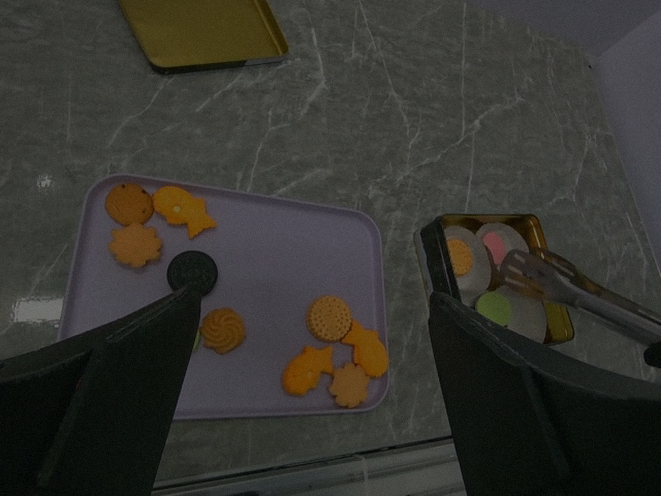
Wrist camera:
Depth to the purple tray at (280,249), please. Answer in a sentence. From where the picture was taken, the purple tray at (280,249) is about 43.3 centimetres away.
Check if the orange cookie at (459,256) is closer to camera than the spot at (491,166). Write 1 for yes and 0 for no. 1
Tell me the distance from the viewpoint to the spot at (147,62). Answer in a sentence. The spot at (147,62) appears at a camera distance of 44.2 centimetres.
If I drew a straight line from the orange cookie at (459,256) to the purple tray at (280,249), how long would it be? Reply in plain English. Straight-line distance, the orange cookie at (459,256) to the purple tray at (280,249): 23.1 centimetres.
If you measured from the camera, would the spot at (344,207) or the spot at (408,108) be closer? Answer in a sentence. Of the spot at (408,108) and the spot at (344,207), the one nearer the lens is the spot at (344,207).
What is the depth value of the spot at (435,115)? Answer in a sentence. From where the picture was taken, the spot at (435,115) is about 60.2 centimetres away.
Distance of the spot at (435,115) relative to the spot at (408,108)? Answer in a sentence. A string stretched from the spot at (408,108) to the spot at (435,115) would measure 4.7 centimetres.
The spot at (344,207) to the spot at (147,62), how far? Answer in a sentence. The distance from the spot at (344,207) to the spot at (147,62) is 27.2 centimetres.
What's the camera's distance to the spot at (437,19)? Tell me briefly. The scene depth at the spot at (437,19) is 68.3 centimetres.
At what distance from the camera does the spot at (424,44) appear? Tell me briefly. The spot at (424,44) is at a depth of 64.5 centimetres.
